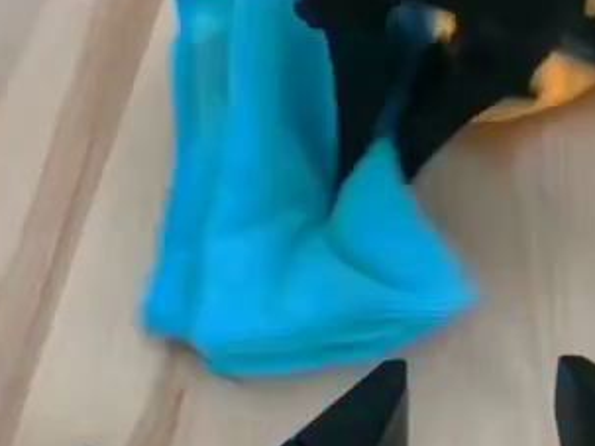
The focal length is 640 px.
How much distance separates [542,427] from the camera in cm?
20.0

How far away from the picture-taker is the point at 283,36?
0.248 m

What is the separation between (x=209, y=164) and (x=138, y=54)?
7.2 cm

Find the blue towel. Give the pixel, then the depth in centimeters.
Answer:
(281, 213), 22.7 centimeters

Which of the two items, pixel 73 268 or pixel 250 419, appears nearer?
pixel 250 419

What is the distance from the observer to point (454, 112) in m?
0.200

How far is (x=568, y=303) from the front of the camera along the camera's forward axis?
0.730 ft

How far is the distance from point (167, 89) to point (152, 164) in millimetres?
37

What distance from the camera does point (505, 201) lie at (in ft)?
0.808

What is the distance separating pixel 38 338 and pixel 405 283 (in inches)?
4.80

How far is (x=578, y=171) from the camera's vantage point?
0.827ft

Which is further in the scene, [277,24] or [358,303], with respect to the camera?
[277,24]

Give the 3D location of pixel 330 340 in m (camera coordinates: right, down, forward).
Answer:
(0.011, 0.038, 0.206)

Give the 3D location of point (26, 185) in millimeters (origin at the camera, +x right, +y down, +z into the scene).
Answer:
(-96, -13, 256)

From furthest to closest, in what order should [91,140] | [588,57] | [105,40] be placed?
[105,40] > [91,140] > [588,57]

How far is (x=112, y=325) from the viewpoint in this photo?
8.91 inches

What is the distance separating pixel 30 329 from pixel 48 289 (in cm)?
1.5

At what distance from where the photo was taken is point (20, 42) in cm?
29.2
